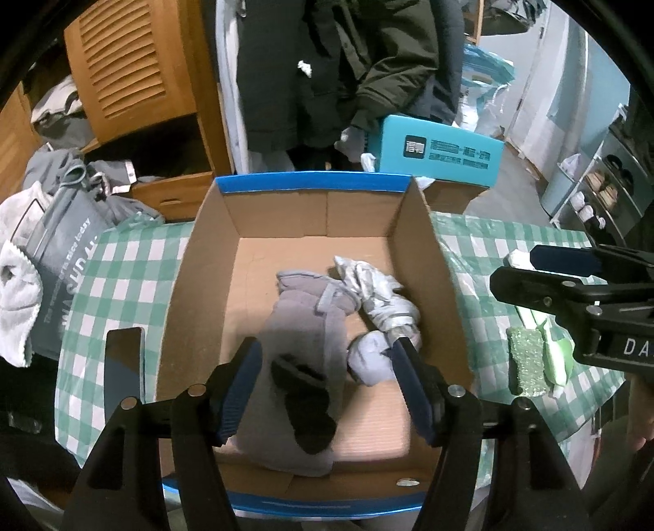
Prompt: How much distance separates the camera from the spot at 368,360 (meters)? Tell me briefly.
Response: About 0.21 meters from the camera.

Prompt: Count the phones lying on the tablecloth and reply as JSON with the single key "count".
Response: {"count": 1}

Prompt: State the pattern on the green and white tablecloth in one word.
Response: checkered

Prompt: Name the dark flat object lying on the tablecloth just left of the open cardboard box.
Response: a smartphone

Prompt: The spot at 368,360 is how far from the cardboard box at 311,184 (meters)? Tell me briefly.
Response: Roughly 0.19 meters in a straight line.

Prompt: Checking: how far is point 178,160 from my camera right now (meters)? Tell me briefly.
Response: 0.77 meters or so.

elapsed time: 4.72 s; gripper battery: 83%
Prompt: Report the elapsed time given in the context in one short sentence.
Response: The elapsed time is 4.72 s.

